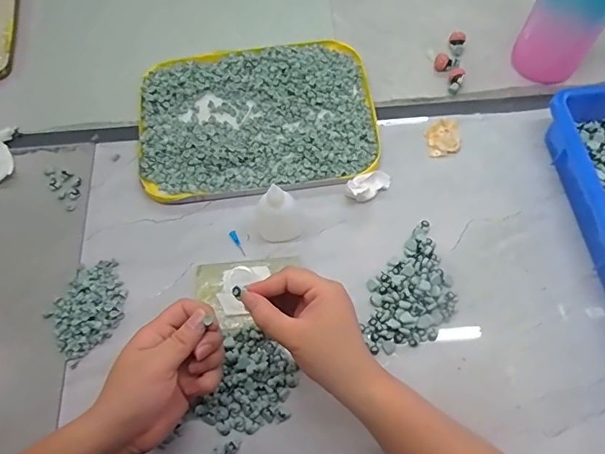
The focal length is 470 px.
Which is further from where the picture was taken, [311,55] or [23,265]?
[311,55]

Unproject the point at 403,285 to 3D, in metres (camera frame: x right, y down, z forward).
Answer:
(0.101, 0.059, 0.467)

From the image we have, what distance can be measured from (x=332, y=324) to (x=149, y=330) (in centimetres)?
14.5

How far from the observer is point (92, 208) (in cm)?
52.8

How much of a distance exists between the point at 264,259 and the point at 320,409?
0.158 metres

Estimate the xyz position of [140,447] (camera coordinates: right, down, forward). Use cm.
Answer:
(-12.2, 16.6, 35.0)

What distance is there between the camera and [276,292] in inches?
14.69

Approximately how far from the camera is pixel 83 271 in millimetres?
491

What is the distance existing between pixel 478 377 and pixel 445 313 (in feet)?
0.213

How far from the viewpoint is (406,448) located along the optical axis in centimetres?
33.8

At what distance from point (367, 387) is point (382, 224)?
0.678 ft

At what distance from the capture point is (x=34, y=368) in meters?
0.447

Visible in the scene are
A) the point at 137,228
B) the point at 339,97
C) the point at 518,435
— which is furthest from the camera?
the point at 339,97

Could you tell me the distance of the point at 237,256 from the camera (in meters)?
0.491

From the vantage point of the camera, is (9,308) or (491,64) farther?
(491,64)

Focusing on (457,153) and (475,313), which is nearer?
(475,313)

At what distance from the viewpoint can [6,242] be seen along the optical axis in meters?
0.515

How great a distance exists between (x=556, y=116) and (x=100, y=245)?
0.507 metres

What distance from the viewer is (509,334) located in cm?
45.0

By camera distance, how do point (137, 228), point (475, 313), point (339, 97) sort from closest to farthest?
point (475, 313) → point (137, 228) → point (339, 97)

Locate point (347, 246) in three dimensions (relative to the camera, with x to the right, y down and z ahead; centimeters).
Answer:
(4.8, 2.1, 49.8)

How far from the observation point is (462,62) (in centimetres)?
59.3

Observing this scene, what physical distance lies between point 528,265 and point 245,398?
315mm
